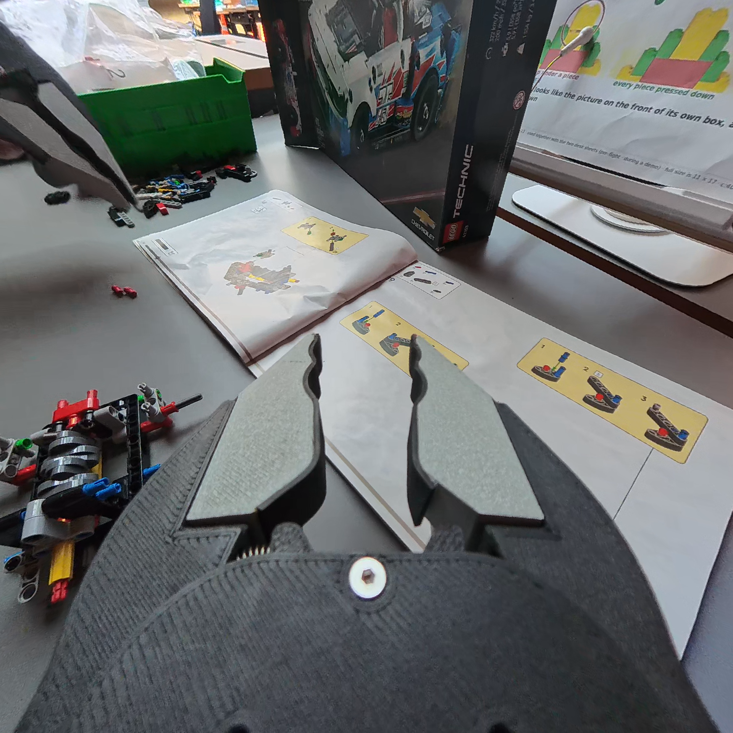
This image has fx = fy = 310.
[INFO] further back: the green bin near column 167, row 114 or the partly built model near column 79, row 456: the green bin
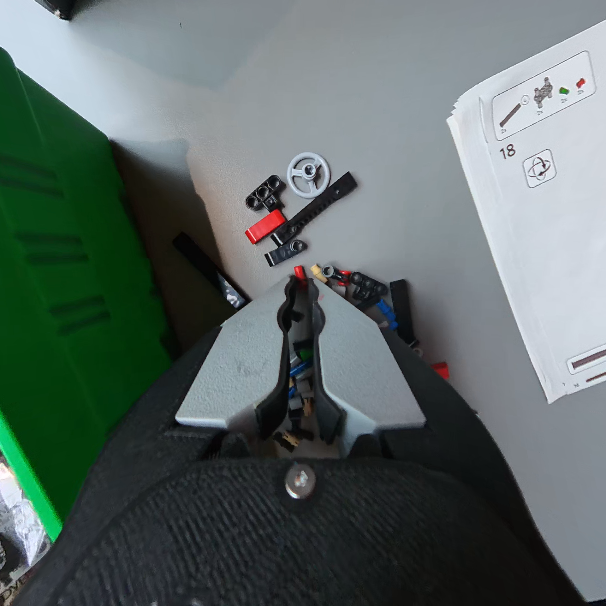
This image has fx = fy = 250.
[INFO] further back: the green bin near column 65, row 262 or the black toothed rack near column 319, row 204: the black toothed rack
